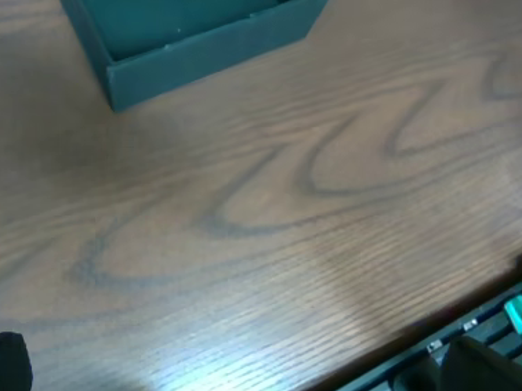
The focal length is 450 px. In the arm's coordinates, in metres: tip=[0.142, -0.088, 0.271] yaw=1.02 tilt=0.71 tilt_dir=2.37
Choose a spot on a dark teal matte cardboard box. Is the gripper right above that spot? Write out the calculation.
Dark teal matte cardboard box: pixel (177, 11)
Where the gripper would land: (164, 320)
Offset right in the picture ≈ -0.001 m
Offset up in the picture ≈ 0.285 m
Picture right, in the arm's axes = (cos(yaw), sin(yaw)) = (cos(1.02), sin(1.02)) = (0.523, 0.852)
Picture up, in the arm's axes = (-sin(yaw), cos(yaw)) = (-0.852, 0.523)
Move = offset right × picture right + offset up × picture up = -0.001 × (0.523, 0.852) + 0.285 × (-0.852, 0.523) = (-0.243, 0.148) m
New position = tip + move = (0.142, -0.088) + (-0.243, 0.148) = (-0.101, 0.060) m
Distance to move = √((-0.243)² + 0.148²) = 0.285 m
Lined up (within 0.02 m)? 0.285 ≥ 0.02, so no
